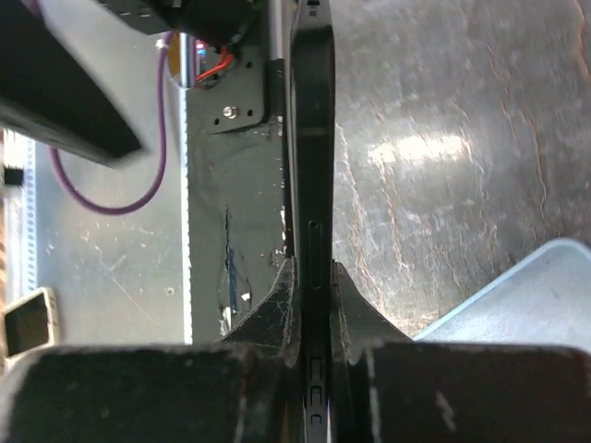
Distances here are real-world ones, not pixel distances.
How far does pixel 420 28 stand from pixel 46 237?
1.832 feet

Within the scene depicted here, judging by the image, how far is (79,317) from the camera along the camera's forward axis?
0.52 m

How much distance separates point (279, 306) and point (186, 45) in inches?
14.40

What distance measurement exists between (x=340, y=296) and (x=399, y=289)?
0.17m

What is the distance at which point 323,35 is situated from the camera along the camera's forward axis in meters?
0.07

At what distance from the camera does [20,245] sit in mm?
634

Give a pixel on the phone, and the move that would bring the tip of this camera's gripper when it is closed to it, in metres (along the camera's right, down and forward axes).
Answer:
(311,138), offset (-0.005, -0.033, -0.076)

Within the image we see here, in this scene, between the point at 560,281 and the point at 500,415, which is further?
the point at 560,281

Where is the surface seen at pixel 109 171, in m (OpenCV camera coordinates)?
(-0.216, -0.059, 0.478)

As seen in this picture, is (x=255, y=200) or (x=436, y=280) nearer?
(x=436, y=280)

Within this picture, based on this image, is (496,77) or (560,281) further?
(496,77)

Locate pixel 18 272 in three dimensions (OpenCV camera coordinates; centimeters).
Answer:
(-42.4, 7.9, 63.7)

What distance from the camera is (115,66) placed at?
0.47 metres

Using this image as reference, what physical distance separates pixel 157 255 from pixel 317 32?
38.2 centimetres

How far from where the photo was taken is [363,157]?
277mm

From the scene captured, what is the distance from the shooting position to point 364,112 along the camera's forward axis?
0.907ft

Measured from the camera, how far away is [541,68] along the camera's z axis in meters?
0.21

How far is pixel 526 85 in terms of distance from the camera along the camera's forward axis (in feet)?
0.70
